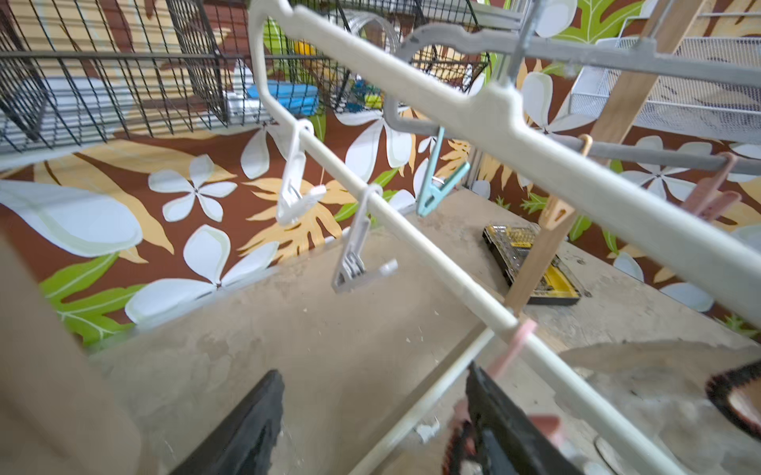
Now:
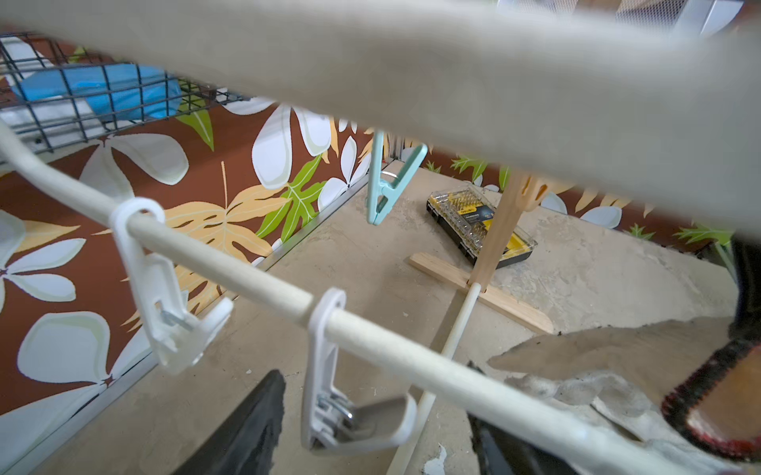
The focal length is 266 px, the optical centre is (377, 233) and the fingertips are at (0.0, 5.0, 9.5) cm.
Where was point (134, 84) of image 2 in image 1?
[302, 95]
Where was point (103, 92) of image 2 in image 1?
[287, 97]
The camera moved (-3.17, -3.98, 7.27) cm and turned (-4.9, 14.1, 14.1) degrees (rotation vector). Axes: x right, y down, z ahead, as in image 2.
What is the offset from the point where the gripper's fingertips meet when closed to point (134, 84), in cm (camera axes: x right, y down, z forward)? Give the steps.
In image 1: (302, 95)
Lens distortion: small, but non-square pixels can throw off triangulation
Estimated depth ≈ 13.6 cm
Right of the camera ≈ -12.4 cm
Down from the camera ≈ -7.1 cm
Offset = (right, down, depth) − fingertips = (-12.4, -7.1, 13.6) − (0.0, 5.0, 9.5) = (-12.4, -12.1, 4.1) cm
Between the fingers? no
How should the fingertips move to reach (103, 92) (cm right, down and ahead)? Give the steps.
In image 1: (287, 97)
Lens distortion: small, but non-square pixels can throw off triangulation
Estimated depth ≈ 12.3 cm
Right of the camera ≈ -12.7 cm
Down from the camera ≈ -6.1 cm
Offset = (right, down, depth) − fingertips = (-12.7, -6.1, 12.3) − (0.0, 5.0, 9.5) = (-12.7, -11.1, 2.8) cm
Between the fingers? no
